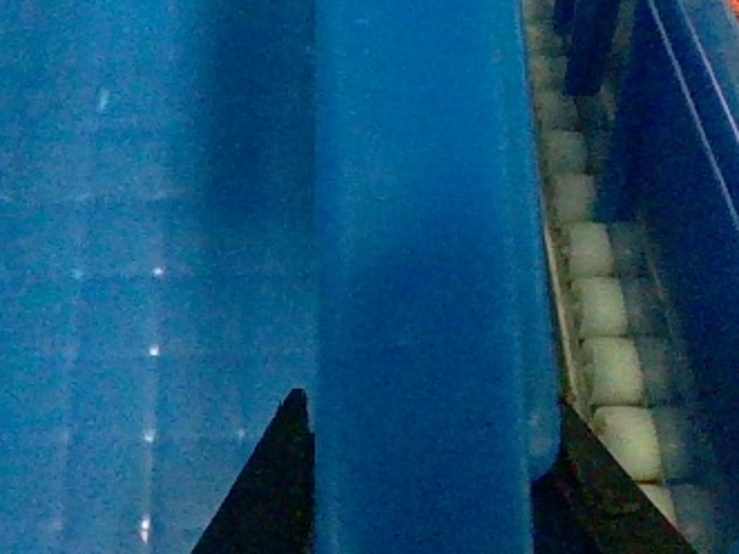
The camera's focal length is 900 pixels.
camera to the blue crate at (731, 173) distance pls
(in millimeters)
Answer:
239 millimetres
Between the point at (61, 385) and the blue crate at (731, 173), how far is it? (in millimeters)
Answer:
181 millimetres
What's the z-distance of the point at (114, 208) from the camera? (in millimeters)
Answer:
231 millimetres
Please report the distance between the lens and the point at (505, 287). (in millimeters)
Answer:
69 millimetres
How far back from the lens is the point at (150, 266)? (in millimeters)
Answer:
228 millimetres
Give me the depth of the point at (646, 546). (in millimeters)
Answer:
75 millimetres
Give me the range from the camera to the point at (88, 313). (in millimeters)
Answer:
223 millimetres
